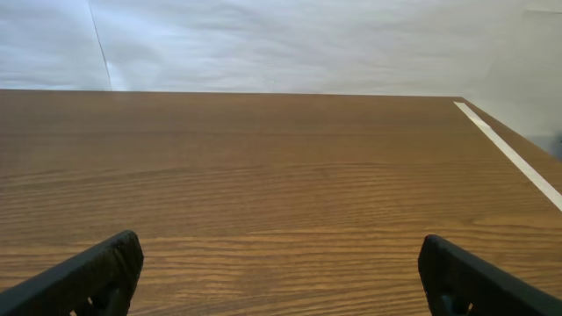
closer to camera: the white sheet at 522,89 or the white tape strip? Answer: The closer one is the white tape strip.
